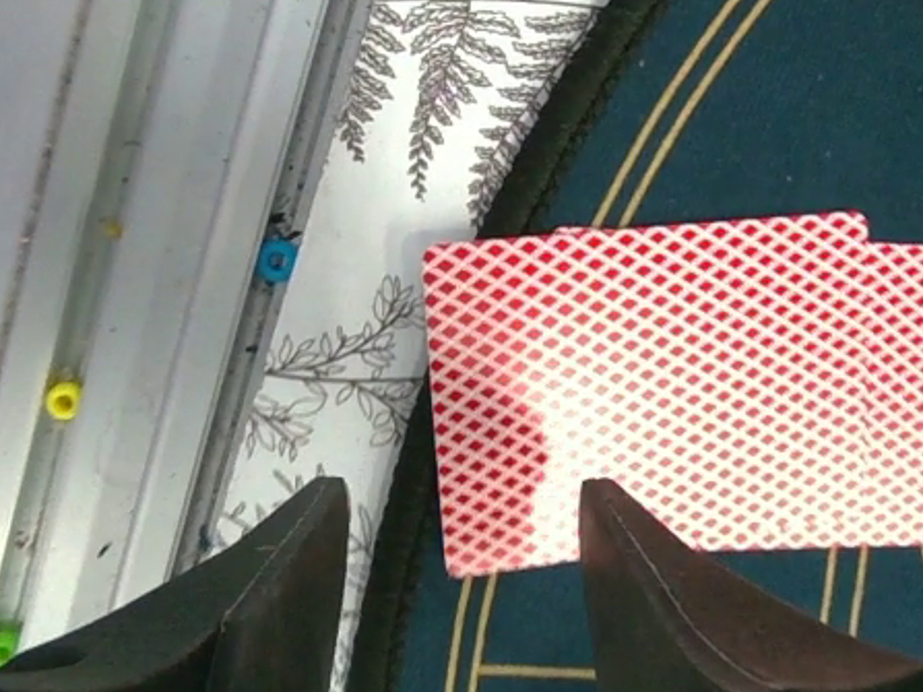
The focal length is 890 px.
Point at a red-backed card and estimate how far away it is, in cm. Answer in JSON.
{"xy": [649, 350], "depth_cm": 17.0}
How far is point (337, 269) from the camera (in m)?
0.164
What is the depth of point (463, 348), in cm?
16.4
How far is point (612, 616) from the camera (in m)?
0.115
